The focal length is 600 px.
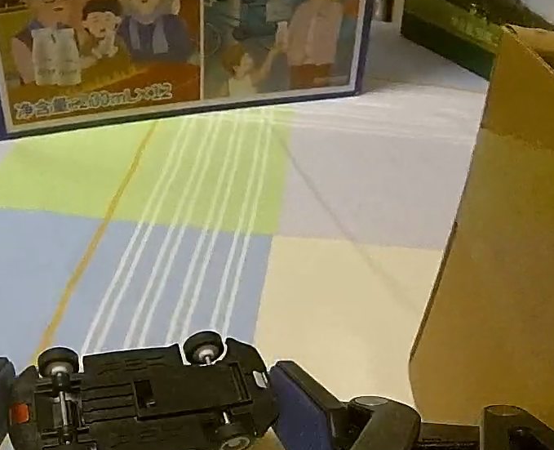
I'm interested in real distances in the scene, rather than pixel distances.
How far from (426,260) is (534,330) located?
0.14 meters

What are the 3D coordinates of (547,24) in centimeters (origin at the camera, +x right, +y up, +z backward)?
(18.3, 12.7, -36.1)

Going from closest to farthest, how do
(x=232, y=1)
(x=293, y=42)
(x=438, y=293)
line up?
(x=438, y=293)
(x=232, y=1)
(x=293, y=42)

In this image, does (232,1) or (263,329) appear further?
(232,1)

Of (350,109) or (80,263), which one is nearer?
(80,263)

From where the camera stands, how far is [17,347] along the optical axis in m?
0.21

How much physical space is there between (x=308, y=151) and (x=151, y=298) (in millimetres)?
130

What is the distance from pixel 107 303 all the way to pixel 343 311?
92 mm

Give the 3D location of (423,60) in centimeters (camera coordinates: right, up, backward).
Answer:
(11.2, 11.9, -43.4)

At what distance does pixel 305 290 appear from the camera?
245 mm

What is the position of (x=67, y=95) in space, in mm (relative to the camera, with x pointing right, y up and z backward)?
(-110, 70, -309)

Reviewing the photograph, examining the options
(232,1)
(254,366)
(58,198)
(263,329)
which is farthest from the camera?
(232,1)

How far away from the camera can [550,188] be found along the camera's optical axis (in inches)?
4.72

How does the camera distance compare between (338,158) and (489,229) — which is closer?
(489,229)

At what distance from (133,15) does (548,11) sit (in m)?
0.26

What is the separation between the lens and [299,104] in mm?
364

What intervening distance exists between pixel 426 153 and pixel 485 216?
185mm

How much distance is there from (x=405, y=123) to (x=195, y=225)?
0.15 metres

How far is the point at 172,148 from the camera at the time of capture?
317mm

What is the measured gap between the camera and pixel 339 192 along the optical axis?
29.8 centimetres

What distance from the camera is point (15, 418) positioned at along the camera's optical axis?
4.64 inches

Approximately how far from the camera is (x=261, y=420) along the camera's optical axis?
0.13 metres

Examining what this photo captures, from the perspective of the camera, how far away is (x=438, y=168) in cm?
32.4
